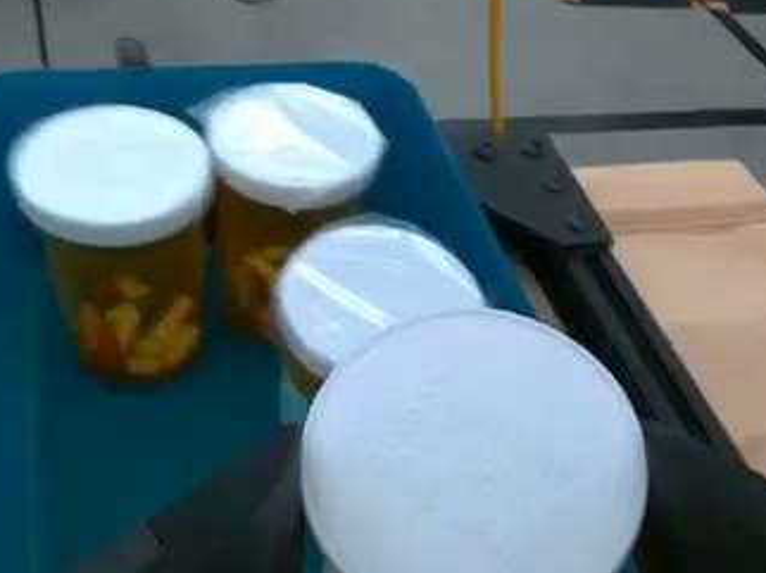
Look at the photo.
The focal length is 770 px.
Q: In a horizontally flipped, selfie-style version of this photo, is the smooth round white cap seen at 110,169 on the left or right?
A: Right.
Q: After a pan to centre the blue plastic bin seen at 63,455 that stops halfway, on which side of centre does the blue plastic bin seen at 63,455 remain, left or right?
A: Left.
